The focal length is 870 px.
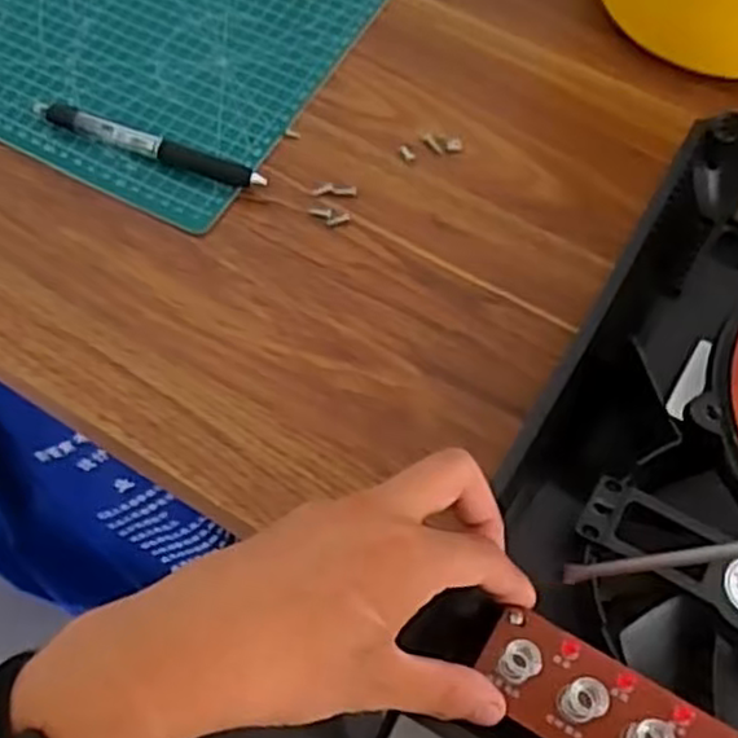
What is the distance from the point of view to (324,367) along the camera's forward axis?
1.412ft

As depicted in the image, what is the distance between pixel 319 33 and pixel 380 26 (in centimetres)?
3.8

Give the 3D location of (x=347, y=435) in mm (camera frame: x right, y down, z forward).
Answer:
(-10, 32, 415)

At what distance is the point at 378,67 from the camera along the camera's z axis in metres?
0.54

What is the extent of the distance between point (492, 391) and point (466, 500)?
11.8 cm

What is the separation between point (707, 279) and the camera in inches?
18.06

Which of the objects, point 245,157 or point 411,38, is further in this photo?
point 411,38

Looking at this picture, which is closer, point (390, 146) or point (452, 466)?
point (452, 466)

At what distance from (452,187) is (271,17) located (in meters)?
0.17

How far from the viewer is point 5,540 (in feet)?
3.02

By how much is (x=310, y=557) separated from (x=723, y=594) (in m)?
0.17

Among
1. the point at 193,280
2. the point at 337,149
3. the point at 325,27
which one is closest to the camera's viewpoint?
the point at 193,280

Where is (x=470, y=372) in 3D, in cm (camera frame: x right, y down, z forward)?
(5.0, 0.2, 43.6)

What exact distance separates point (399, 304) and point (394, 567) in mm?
206

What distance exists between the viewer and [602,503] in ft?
1.18

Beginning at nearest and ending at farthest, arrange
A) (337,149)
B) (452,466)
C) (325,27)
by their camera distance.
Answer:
(452,466)
(337,149)
(325,27)

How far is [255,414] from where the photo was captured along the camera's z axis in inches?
16.41

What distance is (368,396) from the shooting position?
0.42 metres

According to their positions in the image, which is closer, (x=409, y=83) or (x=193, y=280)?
(x=193, y=280)

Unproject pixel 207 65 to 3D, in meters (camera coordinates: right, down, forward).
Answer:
(-0.097, -0.181, 0.532)

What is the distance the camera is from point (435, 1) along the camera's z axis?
57.4cm

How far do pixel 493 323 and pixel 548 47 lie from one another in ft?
0.69

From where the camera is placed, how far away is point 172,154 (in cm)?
48.9
